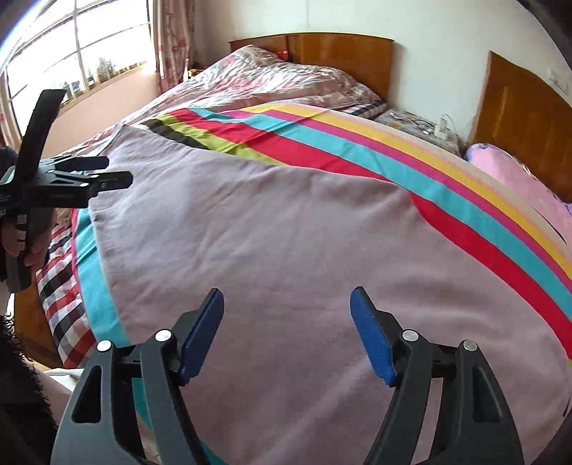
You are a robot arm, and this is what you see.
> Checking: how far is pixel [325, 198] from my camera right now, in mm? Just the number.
232
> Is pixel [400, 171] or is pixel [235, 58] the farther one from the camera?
pixel [235, 58]
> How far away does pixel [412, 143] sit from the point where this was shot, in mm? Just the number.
343
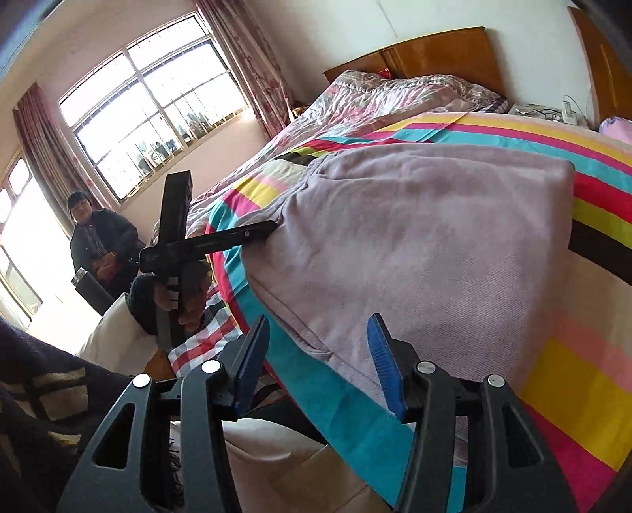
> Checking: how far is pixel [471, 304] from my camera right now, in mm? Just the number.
111
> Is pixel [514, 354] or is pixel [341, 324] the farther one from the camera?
pixel [341, 324]
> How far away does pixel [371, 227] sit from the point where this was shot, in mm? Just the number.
189
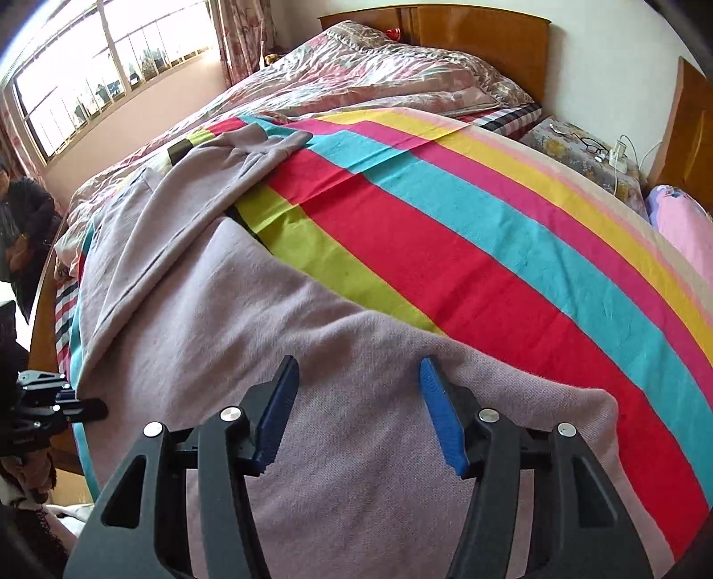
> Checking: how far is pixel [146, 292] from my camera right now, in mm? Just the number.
175
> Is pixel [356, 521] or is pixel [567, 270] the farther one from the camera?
pixel [567, 270]
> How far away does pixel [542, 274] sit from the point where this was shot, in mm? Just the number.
158
